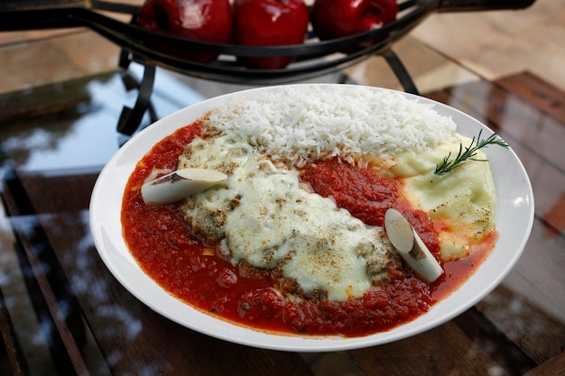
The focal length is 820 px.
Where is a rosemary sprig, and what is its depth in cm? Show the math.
Position in the image: (467, 153)
Edges: (434, 171), (500, 139)
Span in pixels = sqrt((500 - 434)**2 + (171 - 139)**2) = 73 px
Physical span ~ 5.8 cm
Distance = focal length * physical span / span in pixels = 820 * 5.8 / 73 = 65.2 cm
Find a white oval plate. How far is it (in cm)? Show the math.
Position in the image: (249, 336)
Edges: (94, 235), (523, 239)
Span in pixels = sqrt((523 - 94)**2 + (239 - 235)**2) = 429 px
Physical span ~ 31.3 cm
Distance = focal length * physical span / span in pixels = 820 * 31.3 / 429 = 59.8 cm
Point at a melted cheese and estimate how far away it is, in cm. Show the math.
Position in the image: (282, 224)
Edges: (181, 159), (373, 279)
Span in pixels = sqrt((373 - 181)**2 + (279 - 159)**2) = 226 px
Physical span ~ 16.7 cm
Distance = focal length * physical span / span in pixels = 820 * 16.7 / 226 = 60.6 cm
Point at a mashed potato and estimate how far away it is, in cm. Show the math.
Position in the image: (450, 196)
Edges: (421, 153), (482, 239)
Span in pixels = sqrt((482 - 421)**2 + (239 - 153)**2) = 105 px
Physical span ~ 8.2 cm
Distance = focal length * physical span / span in pixels = 820 * 8.2 / 105 = 64.0 cm
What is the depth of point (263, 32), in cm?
81.4
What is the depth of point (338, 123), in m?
0.670
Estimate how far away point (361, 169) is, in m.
0.655
